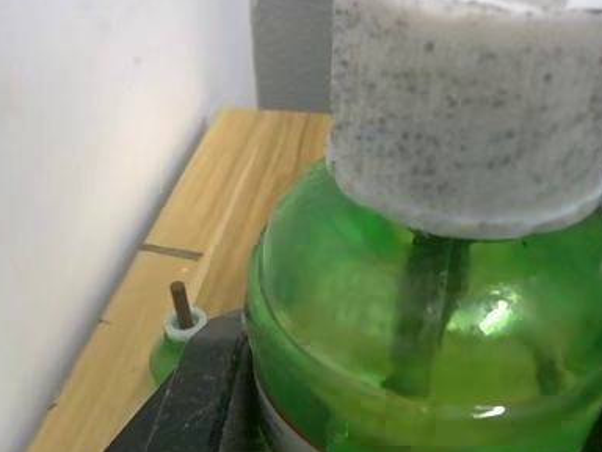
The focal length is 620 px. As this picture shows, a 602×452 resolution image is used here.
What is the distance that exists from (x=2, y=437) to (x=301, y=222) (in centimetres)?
30.0

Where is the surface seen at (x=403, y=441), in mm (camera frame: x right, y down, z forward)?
(10, 21, 58)

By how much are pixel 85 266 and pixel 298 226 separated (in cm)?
34.1

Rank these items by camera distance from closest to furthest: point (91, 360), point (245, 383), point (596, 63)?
point (596, 63) → point (245, 383) → point (91, 360)

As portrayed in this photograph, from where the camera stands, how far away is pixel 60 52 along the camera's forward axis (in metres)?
0.348

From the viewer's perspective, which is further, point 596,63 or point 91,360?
point 91,360

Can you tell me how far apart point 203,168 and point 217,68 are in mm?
145

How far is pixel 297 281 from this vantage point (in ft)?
0.205

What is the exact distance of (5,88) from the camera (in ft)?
1.001

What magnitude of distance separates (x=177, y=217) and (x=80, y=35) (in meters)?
0.144

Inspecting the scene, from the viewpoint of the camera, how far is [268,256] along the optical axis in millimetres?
67

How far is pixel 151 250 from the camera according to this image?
0.433 meters

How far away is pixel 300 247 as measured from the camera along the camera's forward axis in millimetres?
63

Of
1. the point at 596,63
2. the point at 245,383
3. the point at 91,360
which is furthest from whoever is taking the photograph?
the point at 91,360

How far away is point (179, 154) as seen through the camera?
20.53 inches

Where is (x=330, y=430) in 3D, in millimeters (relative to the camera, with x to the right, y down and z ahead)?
(3, 21, 61)

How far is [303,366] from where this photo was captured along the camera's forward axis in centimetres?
6.1

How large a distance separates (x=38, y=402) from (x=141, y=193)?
0.171 m

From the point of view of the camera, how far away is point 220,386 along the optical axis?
0.222 ft

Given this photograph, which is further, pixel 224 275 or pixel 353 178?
pixel 224 275

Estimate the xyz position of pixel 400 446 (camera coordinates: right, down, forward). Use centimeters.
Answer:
(1.0, 2.1, 5.8)

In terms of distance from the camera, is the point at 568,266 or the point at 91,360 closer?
the point at 568,266
